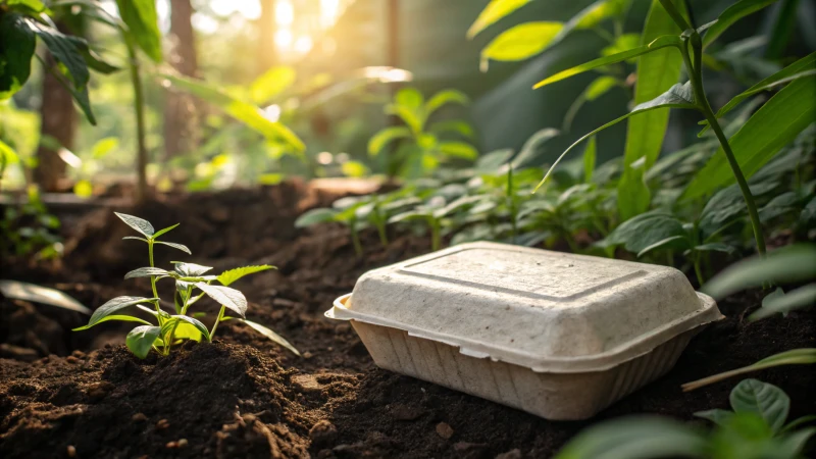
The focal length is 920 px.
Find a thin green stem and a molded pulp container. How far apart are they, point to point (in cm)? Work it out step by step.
Thin green stem: at (720, 135), depth ≈ 55.7 cm
Molded pulp container: at (527, 325), depth ≈ 54.4 cm
Difference in the image plane ≈ 16.5 cm
Depth difference = 55.7 − 54.4 = 1.3 cm
Straight-line distance = √(difference in the image plane² + depth difference²) = √(16.5² + 1.3²) = 16.6 cm
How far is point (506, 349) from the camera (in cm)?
54.1
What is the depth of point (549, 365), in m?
0.523
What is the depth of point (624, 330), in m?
0.545
